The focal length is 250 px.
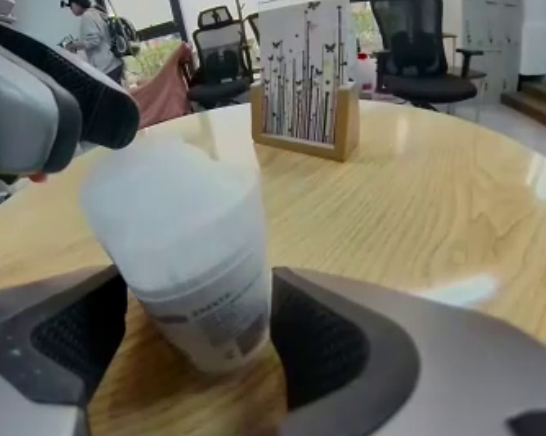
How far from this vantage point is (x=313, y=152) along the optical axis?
0.233m

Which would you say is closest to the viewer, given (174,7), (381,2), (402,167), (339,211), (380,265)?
(380,265)

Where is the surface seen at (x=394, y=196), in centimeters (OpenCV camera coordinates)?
(8.8, -1.2, 18.1)

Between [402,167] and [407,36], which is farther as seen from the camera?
[407,36]

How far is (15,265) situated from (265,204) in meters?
0.206

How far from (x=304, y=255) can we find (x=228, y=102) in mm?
2178

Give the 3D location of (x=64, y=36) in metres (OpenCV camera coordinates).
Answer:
(-2.189, -1.895, 1.526)

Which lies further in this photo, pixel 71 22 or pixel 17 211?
pixel 71 22

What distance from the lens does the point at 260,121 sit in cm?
24.8

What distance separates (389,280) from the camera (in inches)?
5.35

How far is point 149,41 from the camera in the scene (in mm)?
2022

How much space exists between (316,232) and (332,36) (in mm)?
159

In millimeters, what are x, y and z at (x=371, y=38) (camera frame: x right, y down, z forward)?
(1248, -1892, 2341)

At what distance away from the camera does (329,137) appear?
222 millimetres

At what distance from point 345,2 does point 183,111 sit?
1.986m

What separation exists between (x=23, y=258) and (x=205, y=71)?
2.391 m

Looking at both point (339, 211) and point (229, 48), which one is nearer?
point (339, 211)

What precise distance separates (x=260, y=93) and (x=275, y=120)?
0.031 m

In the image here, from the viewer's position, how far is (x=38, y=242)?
152 millimetres

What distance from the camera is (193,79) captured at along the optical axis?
2018 mm

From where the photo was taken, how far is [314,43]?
0.609ft

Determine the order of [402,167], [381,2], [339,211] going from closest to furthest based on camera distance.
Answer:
[339,211] < [402,167] < [381,2]

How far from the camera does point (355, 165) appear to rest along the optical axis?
0.214 meters
